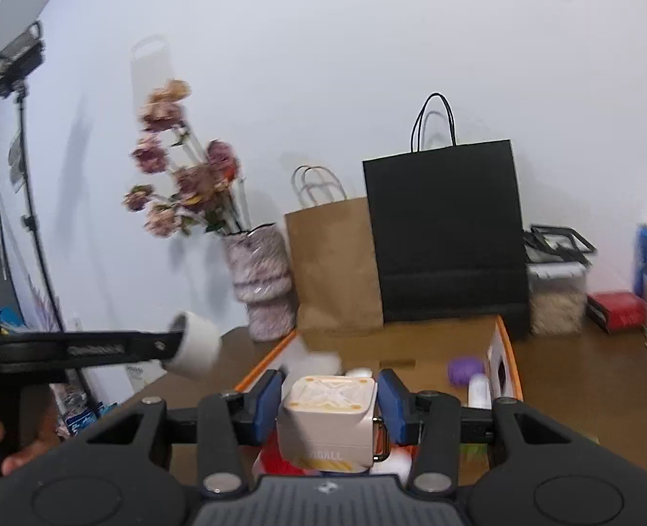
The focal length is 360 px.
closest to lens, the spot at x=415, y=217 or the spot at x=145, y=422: the spot at x=145, y=422
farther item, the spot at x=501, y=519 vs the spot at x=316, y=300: the spot at x=316, y=300
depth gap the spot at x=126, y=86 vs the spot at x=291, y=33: 260 millimetres
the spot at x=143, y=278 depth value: 1091 millimetres
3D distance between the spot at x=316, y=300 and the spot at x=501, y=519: 694 millimetres
